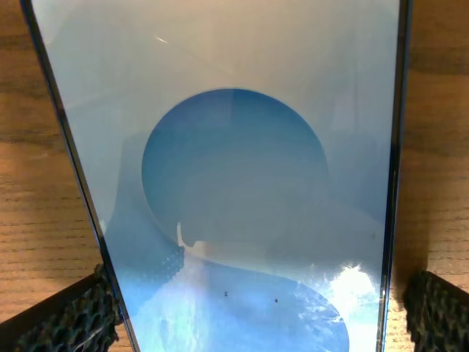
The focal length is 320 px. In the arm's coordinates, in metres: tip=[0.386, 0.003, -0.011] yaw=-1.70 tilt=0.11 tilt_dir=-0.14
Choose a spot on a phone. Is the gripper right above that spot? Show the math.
Phone: at (228, 98)
Going straight down, the gripper lands at: (263, 288)
Gap right in the picture ≈ -0.008 m
Gap up in the picture ≈ 0.056 m
Picture right, in the arm's axes = (cos(yaw), sin(yaw)) = (cos(-1.70), sin(-1.70)) = (-0.129, -0.992)
Picture up, in the arm's axes = (-sin(yaw), cos(yaw)) = (0.992, -0.129)
Move = gap right · picture right + gap up · picture up = -0.008 · (-0.129, -0.992) + 0.056 · (0.992, -0.129) = (0.057, 0.001) m
Target = tip + move = (0.386, 0.003) + (0.057, 0.001) = (0.443, 0.004) m
Distance to move = √(0.057² + 0.001²) = 0.057 m
Lined up (within 0.02 m)? 0.057 ≥ 0.02, so no
